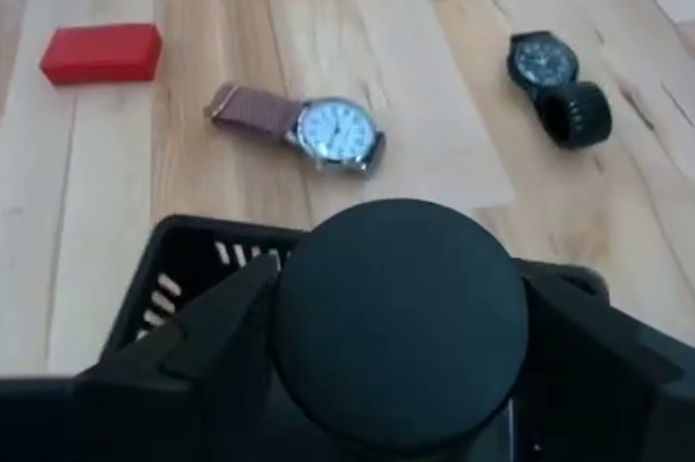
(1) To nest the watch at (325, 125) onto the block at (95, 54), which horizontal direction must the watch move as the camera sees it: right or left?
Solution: Left.
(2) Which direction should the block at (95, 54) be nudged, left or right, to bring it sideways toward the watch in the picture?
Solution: Right.
